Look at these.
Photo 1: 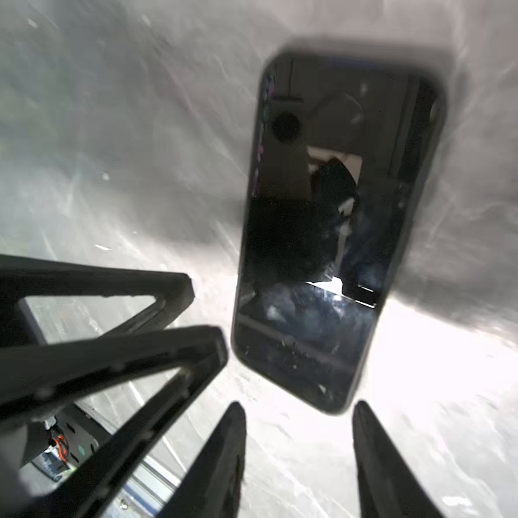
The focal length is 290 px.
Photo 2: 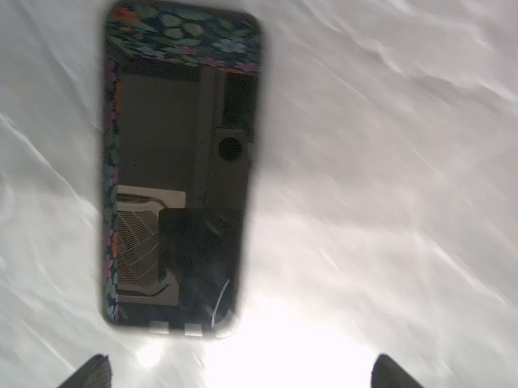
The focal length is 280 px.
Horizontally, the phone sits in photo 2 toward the left.
